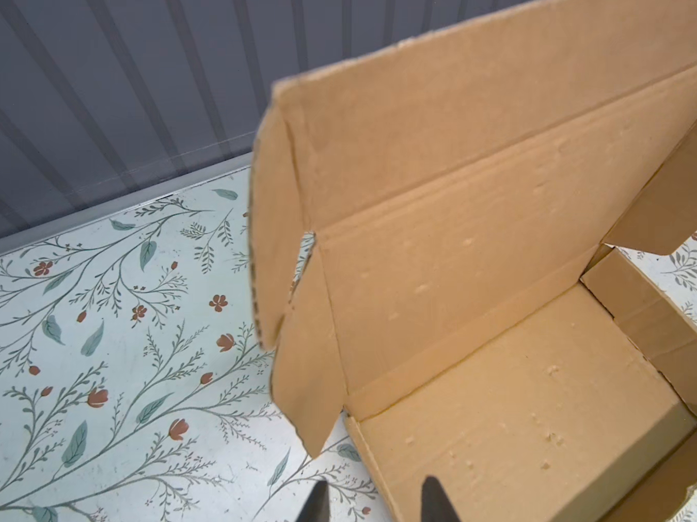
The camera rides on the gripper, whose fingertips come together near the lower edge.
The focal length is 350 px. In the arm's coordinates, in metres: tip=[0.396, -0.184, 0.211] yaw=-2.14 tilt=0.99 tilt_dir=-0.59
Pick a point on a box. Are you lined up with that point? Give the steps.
Box: at (541, 133)
Spot straight below the gripper: (363, 510)
Error right in the image ≈ 0.064 m
Error up in the image ≈ 0.113 m
Image right, in the arm's axes = (cos(yaw), sin(yaw)) = (cos(-2.14), sin(-2.14)) = (-0.539, -0.842)
Image up, in the arm's axes = (-sin(yaw), cos(yaw)) = (0.842, -0.539)
Move = error right × image right + error up × image up = 0.064 × (-0.539, -0.842) + 0.113 × (0.842, -0.539) = (0.061, -0.115) m
New position = tip + move = (0.396, -0.184) + (0.061, -0.115) = (0.457, -0.299) m
Length of the move = √(0.061² + (-0.115)²) = 0.130 m
Lined up (within 0.02 m)? 0.130 ≥ 0.02, so no
